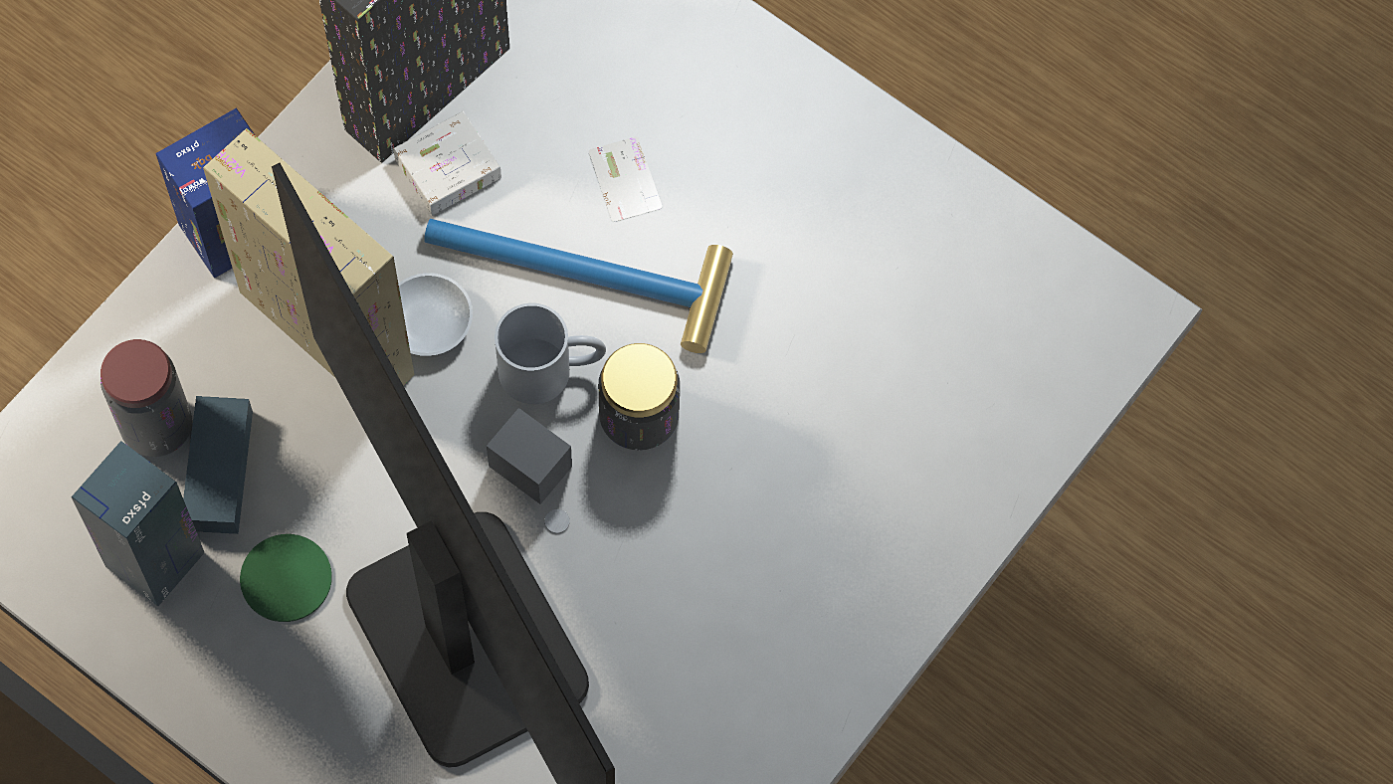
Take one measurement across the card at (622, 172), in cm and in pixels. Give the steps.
Actual size: about 8.3 cm
Edges: (612, 143), (637, 215)
Apparent size = sqrt((637 - 612)^2 + (215 - 143)^2) = 76 px
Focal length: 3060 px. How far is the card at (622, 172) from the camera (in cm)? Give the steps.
Distance from the camera = focal length * actual size / apparent size = 3060 * 8.3 / 76 = 334.2 cm
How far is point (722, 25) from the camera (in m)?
3.211
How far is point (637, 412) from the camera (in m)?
2.940
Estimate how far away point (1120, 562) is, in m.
3.913
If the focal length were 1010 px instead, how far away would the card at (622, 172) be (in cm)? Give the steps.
Distance from the camera = focal length * actual size / apparent size = 1010 * 8.3 / 76 = 110.3 cm
